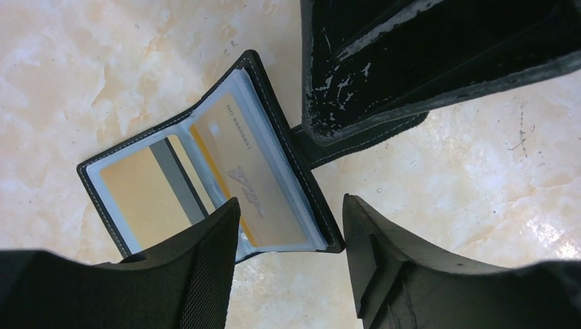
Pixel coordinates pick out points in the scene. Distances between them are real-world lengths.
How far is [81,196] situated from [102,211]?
0.017 meters

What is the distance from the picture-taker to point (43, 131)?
19.1 cm

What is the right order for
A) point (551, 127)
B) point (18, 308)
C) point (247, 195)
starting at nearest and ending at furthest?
point (18, 308)
point (247, 195)
point (551, 127)

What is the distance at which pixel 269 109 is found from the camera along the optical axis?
13.0 centimetres

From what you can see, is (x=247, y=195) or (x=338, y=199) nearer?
(x=247, y=195)

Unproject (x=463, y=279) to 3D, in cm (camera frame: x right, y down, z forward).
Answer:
(2.6, 1.8, 4.6)

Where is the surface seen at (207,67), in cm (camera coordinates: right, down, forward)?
(-5.5, -6.1, 18.4)

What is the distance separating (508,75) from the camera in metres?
0.058

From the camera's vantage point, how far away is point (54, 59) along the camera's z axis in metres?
0.186

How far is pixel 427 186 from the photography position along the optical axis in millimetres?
190

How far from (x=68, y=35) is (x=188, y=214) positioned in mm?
135

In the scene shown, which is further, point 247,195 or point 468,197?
point 468,197

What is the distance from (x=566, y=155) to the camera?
0.608ft

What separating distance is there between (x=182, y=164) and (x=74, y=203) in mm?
80

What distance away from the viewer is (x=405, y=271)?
0.223ft

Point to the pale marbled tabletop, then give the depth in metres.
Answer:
(82,68), 0.186 metres

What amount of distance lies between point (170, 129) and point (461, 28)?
169 mm

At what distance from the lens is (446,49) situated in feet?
0.220

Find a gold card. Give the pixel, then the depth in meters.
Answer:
(137, 199), 0.194 meters
